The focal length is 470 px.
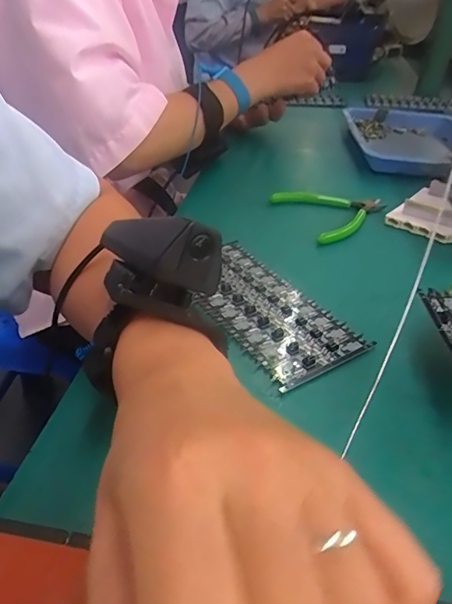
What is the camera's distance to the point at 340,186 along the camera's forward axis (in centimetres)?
62.5

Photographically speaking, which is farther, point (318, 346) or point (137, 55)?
point (137, 55)

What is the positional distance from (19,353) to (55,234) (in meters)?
0.516

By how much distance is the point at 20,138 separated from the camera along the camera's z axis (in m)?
0.268

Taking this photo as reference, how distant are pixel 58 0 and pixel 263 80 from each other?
0.297 m

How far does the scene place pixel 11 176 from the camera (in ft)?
0.848

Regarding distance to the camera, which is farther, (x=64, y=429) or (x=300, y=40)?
(x=300, y=40)

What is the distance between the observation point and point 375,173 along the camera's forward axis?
1.929 ft

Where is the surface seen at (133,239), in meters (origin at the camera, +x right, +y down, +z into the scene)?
(-0.041, -0.028, 0.209)

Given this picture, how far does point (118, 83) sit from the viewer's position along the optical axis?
0.457 m

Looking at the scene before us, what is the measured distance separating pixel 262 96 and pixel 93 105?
0.283 metres

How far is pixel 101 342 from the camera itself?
21.7 centimetres

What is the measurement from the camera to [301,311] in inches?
13.62

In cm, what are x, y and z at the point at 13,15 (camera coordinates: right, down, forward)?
(-20.0, -26.9, 44.3)

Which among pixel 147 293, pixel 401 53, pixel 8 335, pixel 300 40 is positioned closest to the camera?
pixel 147 293

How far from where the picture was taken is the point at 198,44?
1.345 metres

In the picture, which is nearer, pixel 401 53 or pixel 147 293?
pixel 147 293

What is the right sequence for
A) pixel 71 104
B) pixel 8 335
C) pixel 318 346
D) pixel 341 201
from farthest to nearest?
pixel 8 335 → pixel 341 201 → pixel 71 104 → pixel 318 346

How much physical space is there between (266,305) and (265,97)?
0.400 m

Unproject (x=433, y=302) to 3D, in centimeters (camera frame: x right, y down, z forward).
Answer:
(12.9, 0.0, 29.3)

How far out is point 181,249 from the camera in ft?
0.635

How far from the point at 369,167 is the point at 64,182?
42.4cm

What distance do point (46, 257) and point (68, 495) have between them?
14.4 centimetres
